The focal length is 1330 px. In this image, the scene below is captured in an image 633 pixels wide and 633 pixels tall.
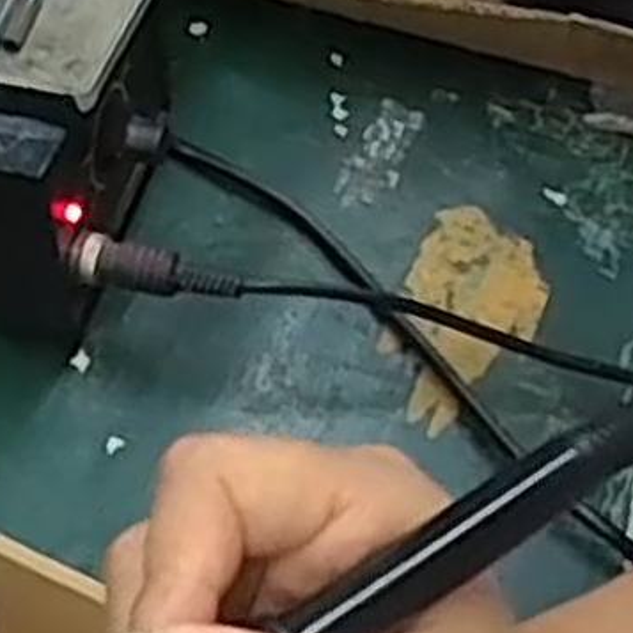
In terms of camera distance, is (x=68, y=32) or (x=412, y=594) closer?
(x=412, y=594)

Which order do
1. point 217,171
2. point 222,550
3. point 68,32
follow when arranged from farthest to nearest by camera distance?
point 217,171
point 68,32
point 222,550

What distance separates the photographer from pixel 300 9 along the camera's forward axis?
1.926 feet

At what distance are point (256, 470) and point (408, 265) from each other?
267mm

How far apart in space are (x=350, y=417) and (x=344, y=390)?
11 mm

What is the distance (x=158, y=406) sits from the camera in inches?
18.35

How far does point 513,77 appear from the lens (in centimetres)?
57.4

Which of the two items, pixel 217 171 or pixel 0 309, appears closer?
pixel 0 309

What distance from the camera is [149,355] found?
47.9 centimetres

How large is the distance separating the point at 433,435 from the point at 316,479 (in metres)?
0.21

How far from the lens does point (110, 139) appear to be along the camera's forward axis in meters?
0.46

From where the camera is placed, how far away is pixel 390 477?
26.7 centimetres

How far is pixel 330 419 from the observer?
0.47m

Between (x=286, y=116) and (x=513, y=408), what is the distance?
0.15 m

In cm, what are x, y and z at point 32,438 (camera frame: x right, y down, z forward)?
(-9.6, 4.1, 45.1)

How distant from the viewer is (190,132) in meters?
0.52

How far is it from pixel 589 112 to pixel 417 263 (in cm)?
10.9

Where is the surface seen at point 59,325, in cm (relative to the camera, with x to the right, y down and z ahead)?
(-8.9, 0.3, 45.7)

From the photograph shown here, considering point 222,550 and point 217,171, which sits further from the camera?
point 217,171

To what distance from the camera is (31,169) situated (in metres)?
0.40

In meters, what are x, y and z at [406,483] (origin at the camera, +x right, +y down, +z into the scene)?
(0.017, 0.032, 0.268)

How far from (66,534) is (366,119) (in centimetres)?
21.7

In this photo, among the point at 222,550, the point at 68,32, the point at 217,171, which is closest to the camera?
the point at 222,550
